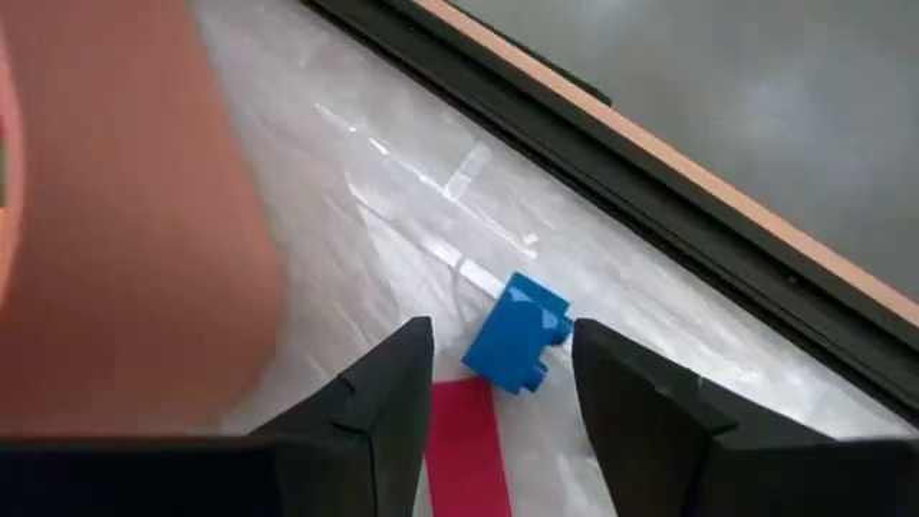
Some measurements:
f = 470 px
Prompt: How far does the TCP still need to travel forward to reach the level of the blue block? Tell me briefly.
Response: Around 1 inch forward.

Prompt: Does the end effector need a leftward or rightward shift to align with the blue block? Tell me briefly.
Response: Right, I think.

